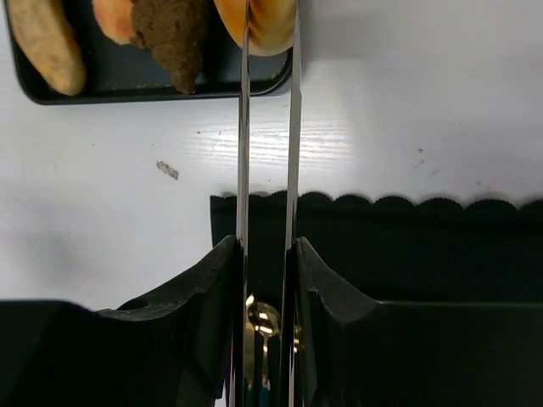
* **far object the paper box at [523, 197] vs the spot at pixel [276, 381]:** no paper box in this image
